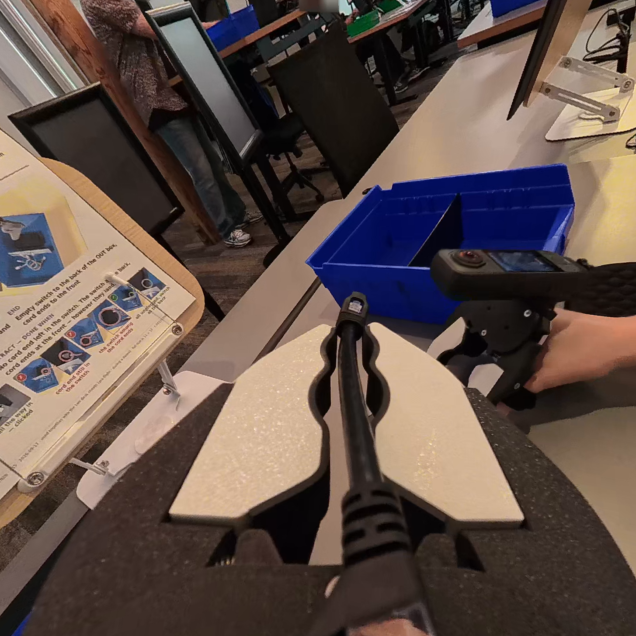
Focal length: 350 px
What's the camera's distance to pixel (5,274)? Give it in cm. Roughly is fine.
I'd say 38 centimetres.
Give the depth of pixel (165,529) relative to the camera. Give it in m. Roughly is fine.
Pixel (165,529) sits about 0.06 metres away.
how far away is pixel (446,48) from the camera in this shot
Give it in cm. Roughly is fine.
About 501 centimetres from the camera.
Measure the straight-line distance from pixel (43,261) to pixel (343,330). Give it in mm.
393 millimetres
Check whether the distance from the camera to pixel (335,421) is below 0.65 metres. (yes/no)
yes
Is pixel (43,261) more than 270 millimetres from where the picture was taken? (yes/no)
yes
